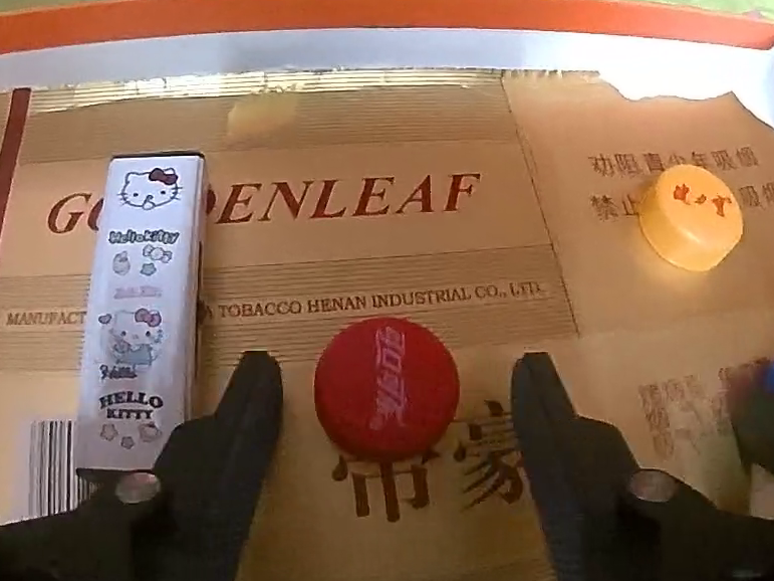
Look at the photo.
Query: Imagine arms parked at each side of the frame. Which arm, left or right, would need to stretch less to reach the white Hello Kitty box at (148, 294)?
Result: Left
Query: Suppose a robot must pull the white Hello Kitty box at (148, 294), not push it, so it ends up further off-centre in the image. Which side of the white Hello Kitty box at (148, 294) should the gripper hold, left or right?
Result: Left
